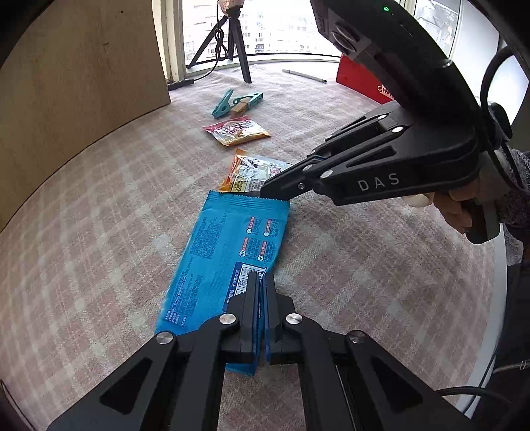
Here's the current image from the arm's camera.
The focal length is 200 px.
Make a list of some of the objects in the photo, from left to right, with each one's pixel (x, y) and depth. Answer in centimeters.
1. teal clothespin: [223, 107], 24.3 cm
2. small brown wooden block: [238, 109], 23.7 cm
3. small snack packet: [240, 130], 22.1 cm
4. teal clothespin: [256, 97], 26.5 cm

